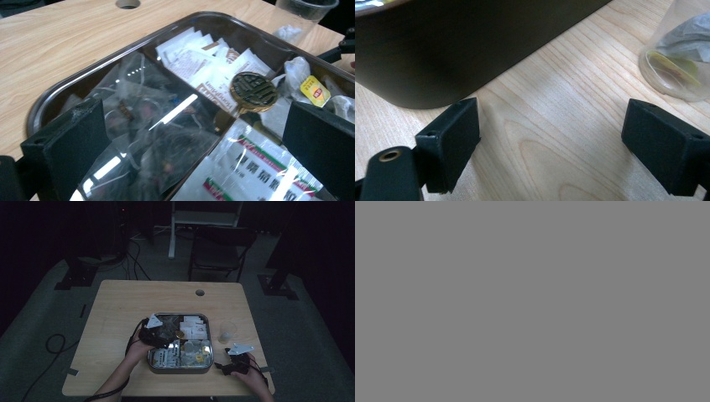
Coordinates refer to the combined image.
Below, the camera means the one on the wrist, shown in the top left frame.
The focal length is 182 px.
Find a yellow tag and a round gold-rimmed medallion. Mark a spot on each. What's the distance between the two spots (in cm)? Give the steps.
Yellow tag: at (315, 91), depth: about 19.8 cm
Round gold-rimmed medallion: at (253, 88), depth: about 12.6 cm
Offset in the image plane: about 9.9 cm
Depth offset = 19.8 - 12.6 = 7.2 cm
Distance = sqrt(offset in the image plane^2 + depth offset^2) = sqrt(9.9^2 + 7.2^2) = 12.2 cm
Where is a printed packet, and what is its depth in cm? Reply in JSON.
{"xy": [252, 167], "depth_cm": 13.1}
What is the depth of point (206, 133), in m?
0.141
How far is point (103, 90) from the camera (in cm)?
17.1
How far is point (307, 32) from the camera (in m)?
0.264
